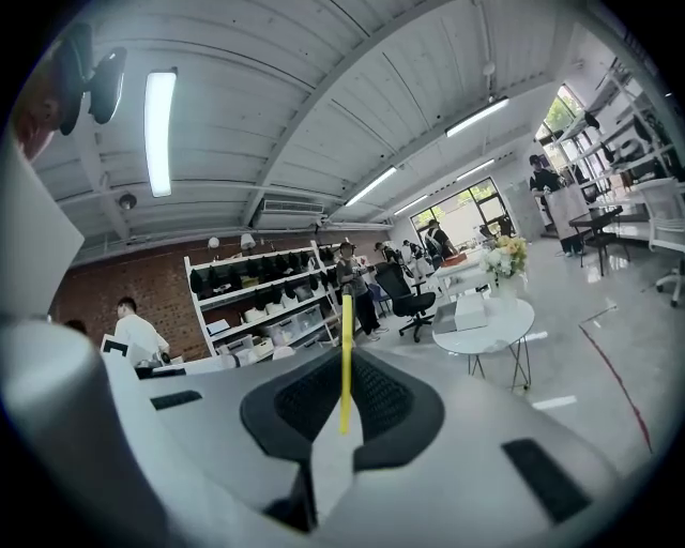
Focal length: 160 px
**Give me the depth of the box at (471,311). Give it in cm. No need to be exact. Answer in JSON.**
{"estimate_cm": 61}

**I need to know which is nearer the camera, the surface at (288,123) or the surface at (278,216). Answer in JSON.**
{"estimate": "surface at (288,123)"}

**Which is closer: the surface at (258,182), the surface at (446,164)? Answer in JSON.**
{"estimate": "surface at (258,182)"}

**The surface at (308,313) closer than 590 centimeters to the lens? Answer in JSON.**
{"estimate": true}

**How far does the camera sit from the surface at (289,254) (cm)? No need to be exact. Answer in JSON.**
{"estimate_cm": 246}

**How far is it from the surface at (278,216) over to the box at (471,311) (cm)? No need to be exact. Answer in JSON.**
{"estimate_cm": 299}

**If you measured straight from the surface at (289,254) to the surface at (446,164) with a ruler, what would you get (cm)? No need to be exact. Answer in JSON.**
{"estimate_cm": 442}

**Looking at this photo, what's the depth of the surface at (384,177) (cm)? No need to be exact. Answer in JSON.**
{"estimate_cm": 260}

